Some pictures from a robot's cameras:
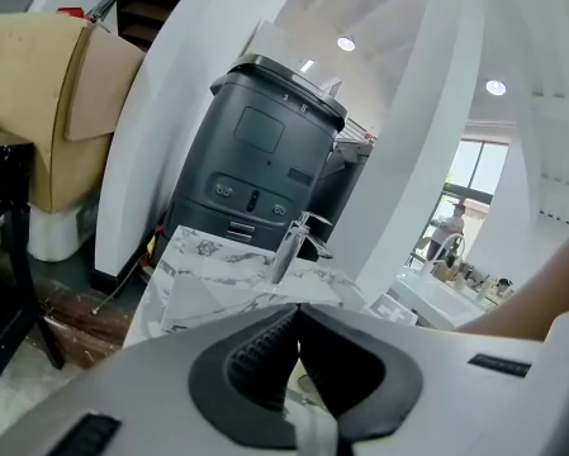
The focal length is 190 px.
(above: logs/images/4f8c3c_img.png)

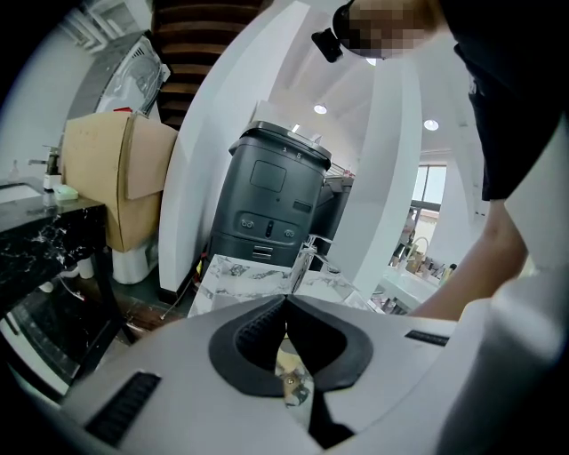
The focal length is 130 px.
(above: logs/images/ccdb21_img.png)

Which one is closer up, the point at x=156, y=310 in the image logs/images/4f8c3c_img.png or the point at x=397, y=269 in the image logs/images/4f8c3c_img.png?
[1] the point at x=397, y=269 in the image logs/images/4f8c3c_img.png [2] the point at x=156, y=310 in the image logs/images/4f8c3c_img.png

2

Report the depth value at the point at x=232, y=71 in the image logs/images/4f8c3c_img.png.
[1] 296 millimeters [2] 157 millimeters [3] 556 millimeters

3

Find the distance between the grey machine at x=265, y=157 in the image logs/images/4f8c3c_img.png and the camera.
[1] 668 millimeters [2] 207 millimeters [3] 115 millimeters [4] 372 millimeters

1

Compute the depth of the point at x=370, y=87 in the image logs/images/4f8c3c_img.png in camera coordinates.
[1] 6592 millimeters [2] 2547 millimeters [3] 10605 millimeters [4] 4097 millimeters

4

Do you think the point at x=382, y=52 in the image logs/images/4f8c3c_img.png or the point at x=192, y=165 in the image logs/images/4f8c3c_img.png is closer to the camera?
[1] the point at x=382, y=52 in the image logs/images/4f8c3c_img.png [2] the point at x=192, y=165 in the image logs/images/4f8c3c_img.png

2

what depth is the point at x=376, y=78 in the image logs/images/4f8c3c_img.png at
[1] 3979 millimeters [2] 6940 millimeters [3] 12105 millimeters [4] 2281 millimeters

1

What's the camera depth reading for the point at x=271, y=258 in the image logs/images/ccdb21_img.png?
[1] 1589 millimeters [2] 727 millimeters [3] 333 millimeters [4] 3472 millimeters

2

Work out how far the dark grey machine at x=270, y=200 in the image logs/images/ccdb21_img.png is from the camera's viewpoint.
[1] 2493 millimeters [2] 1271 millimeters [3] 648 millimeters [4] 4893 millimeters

3

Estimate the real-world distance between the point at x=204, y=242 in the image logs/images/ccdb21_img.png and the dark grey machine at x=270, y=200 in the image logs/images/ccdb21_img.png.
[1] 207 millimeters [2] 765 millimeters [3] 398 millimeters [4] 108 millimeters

2

